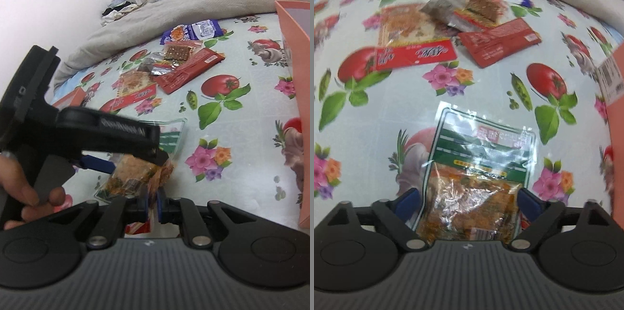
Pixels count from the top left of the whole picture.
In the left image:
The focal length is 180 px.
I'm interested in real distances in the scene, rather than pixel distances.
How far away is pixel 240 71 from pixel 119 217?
309 mm

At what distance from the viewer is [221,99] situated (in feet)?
0.813

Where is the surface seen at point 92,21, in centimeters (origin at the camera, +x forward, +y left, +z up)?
(139.1, 64.8, 140.1)

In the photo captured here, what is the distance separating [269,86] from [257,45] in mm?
149

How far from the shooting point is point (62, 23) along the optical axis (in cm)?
110.2

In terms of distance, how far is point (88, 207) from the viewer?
82 millimetres

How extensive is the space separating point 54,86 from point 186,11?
0.818 metres

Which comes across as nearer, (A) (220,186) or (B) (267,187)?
(B) (267,187)

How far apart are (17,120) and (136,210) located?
0.320ft

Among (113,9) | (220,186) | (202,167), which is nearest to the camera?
(220,186)

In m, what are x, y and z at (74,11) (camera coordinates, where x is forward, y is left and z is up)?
(1.168, 0.790, 1.407)

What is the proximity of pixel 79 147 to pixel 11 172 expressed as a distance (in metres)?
0.064

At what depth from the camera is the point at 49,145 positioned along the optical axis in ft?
0.431

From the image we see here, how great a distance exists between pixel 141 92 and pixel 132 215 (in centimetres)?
32.0

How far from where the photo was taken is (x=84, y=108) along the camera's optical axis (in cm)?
12.2

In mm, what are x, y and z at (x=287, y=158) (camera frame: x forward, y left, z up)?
(154, -145, -6)

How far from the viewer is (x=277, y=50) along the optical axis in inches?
9.73

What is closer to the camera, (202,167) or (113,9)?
(202,167)

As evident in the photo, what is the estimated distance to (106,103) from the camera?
1.357 feet

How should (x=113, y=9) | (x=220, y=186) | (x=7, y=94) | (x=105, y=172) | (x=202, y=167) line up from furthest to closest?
(x=113, y=9), (x=105, y=172), (x=202, y=167), (x=220, y=186), (x=7, y=94)

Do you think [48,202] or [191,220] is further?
[48,202]

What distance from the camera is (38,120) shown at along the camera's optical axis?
10.8 cm

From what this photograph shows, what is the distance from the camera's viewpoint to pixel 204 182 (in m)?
0.193
